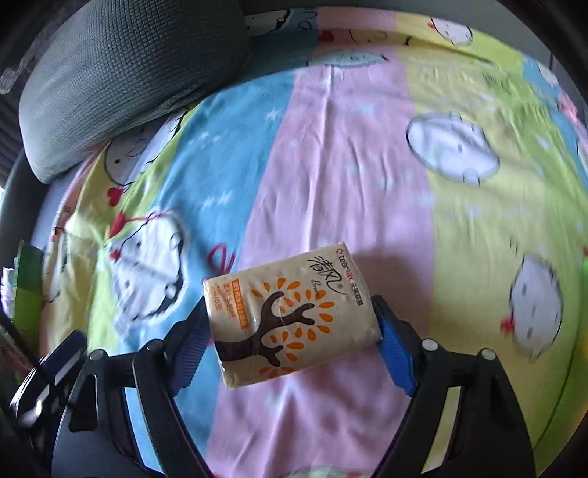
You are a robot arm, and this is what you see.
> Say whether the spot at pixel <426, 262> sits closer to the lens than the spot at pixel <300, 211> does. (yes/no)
yes
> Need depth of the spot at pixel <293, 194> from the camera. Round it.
6 in
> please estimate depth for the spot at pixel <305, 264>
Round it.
4 in
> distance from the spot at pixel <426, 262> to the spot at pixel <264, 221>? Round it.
4 in
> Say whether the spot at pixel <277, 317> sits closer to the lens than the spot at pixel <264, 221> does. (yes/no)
yes
